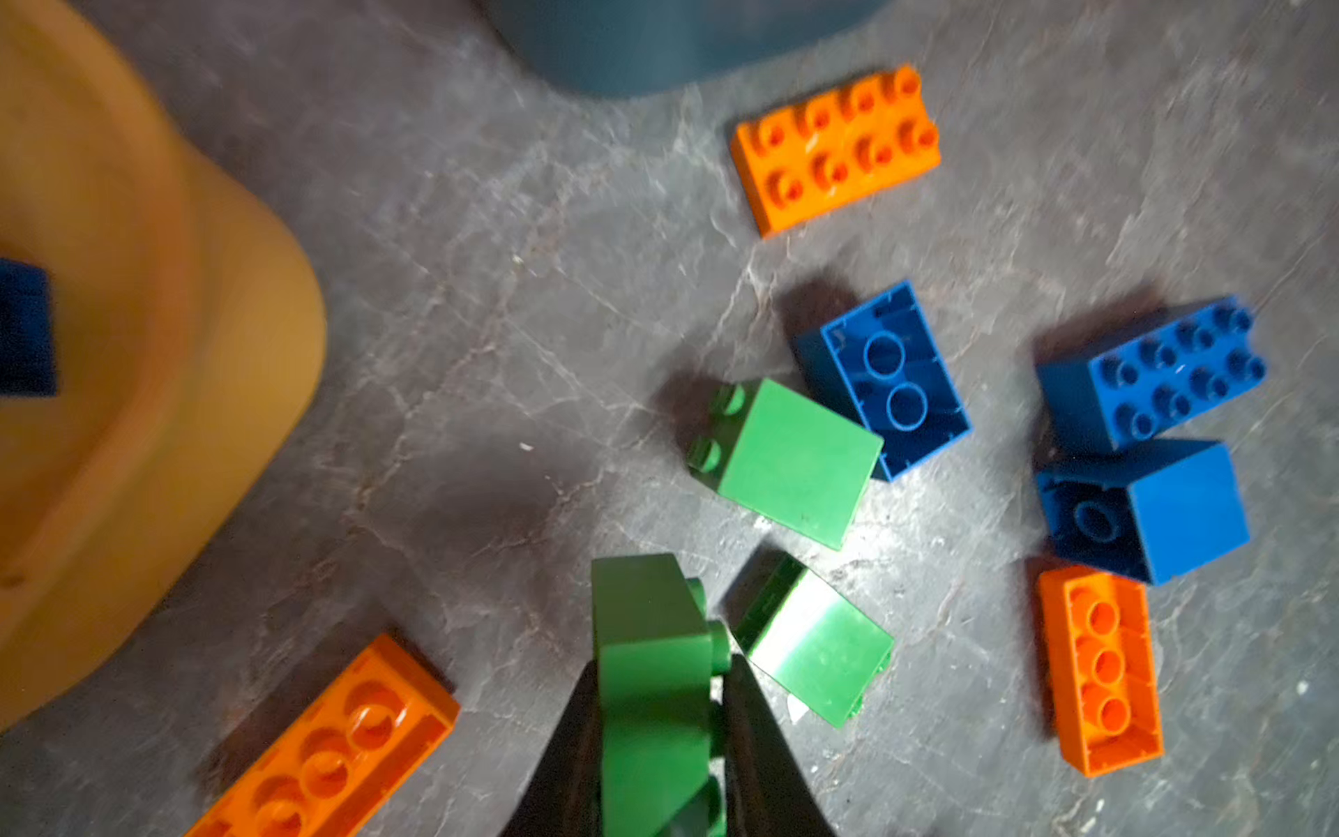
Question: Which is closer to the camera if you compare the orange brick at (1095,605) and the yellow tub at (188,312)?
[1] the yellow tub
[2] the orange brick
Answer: [1] the yellow tub

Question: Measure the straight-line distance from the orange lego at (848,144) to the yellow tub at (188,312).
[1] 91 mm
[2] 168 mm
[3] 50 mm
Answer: [2] 168 mm

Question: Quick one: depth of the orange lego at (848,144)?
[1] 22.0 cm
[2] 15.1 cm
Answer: [2] 15.1 cm

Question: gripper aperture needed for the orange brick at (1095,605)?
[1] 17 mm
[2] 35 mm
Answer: [2] 35 mm

